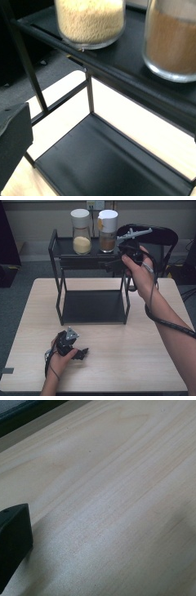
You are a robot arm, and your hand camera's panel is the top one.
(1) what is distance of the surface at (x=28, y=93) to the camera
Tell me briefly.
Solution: 1.464 m or so.
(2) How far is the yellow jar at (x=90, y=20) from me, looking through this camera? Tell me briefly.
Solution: 0.152 m.
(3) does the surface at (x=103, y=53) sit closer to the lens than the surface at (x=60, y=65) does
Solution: Yes
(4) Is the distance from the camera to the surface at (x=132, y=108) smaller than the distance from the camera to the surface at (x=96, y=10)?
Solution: No
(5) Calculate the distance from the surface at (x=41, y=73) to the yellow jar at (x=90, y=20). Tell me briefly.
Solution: 1.518 m
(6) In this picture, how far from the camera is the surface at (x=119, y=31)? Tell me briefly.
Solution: Roughly 0.176 m.
